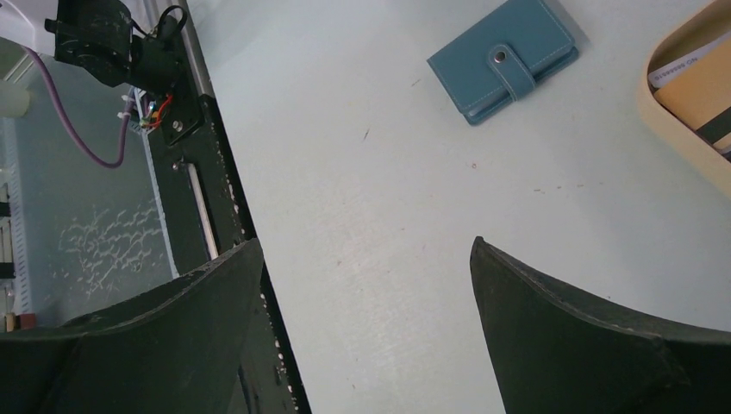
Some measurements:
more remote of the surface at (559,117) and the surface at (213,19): the surface at (213,19)
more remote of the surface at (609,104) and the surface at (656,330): the surface at (609,104)
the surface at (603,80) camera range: 296 millimeters
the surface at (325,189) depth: 397 millimeters
